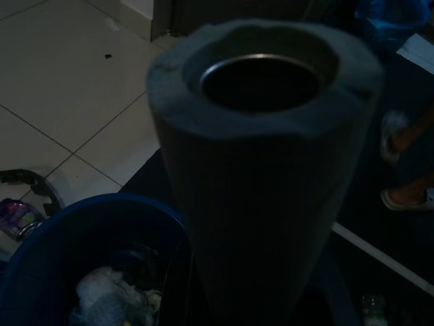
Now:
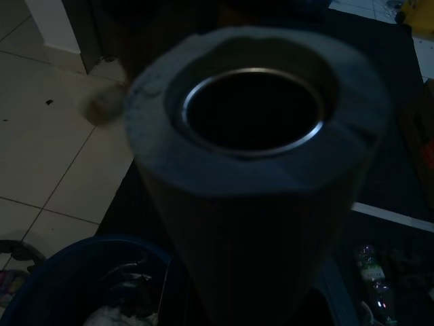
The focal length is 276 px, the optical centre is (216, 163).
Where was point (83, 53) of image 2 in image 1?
[154, 20]
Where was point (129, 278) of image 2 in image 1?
[137, 248]
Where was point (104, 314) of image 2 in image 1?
[106, 273]
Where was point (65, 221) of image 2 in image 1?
[91, 172]
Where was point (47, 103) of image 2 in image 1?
[106, 57]
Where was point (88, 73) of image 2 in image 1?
[151, 41]
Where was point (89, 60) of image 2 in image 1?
[157, 29]
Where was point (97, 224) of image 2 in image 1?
[120, 185]
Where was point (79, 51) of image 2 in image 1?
[151, 18]
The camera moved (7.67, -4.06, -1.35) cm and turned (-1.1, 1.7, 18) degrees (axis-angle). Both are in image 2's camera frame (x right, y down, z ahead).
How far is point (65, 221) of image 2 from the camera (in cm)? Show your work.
Match in image 1: (91, 172)
Lens distortion: small
Corrected for the turn = (91, 172) rotated by (1.1, -1.7, -18) degrees = (90, 207)
Shift in x = 90 - 65 = 25 px
Pixels from centre = 90 - 216 = -126 px
Depth = (focal length · move right - pixels from centre · move ahead) / shift = (276 · 7.67 - (-126) · (-1.35)) / 25 = (2116.92 - 170.1) / 25 = 1946.82 / 25 = 77.9 cm
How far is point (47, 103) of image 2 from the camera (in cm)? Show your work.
Match in image 1: (106, 57)
Lens distortion: small
Corrected for the turn = (106, 57) rotated by (1.1, -1.7, -18) degrees = (67, 91)
Shift in x = 67 - 47 = 20 px
Pixels from centre = 67 - 216 = -149 px
Depth = (focal length · move right - pixels from centre · move ahead) / shift = (276 · 7.67 - (-149) · (-1.35)) / 20 = (2116.92 - 201.15) / 20 = 1915.77 / 20 = 95.8 cm
